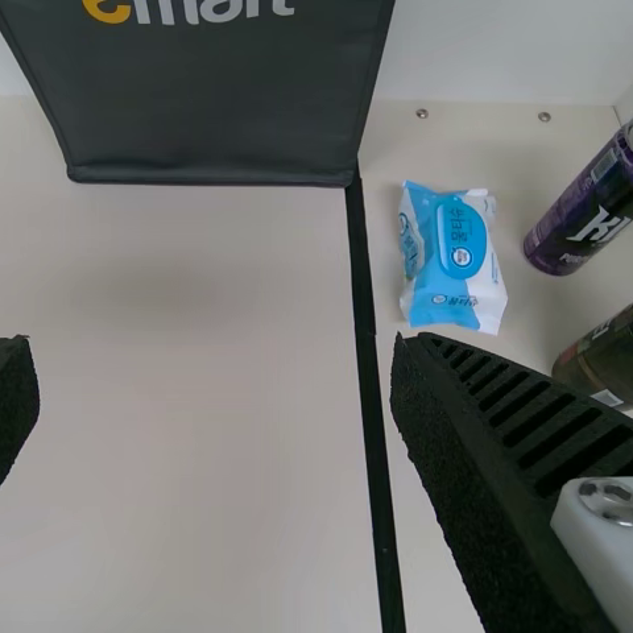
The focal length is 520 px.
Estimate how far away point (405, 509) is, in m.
0.41
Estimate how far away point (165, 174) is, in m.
0.53
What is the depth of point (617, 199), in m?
0.40
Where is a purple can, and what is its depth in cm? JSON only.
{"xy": [627, 177], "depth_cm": 38.4}
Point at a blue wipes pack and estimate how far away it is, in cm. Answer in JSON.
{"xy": [454, 280], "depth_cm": 43.8}
